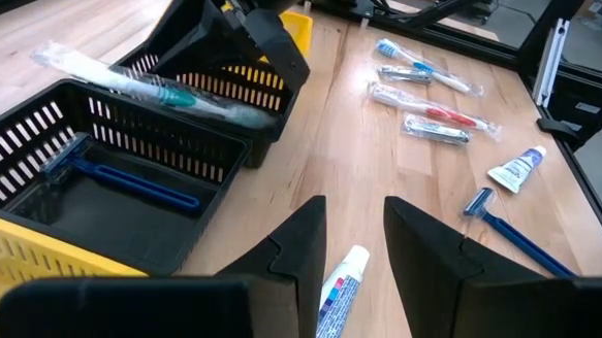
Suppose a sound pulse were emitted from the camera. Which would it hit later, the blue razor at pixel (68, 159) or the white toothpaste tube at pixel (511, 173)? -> The white toothpaste tube
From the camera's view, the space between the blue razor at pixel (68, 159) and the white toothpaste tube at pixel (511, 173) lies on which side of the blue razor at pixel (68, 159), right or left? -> Right
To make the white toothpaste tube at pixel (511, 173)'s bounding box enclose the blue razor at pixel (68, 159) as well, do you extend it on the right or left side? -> Left
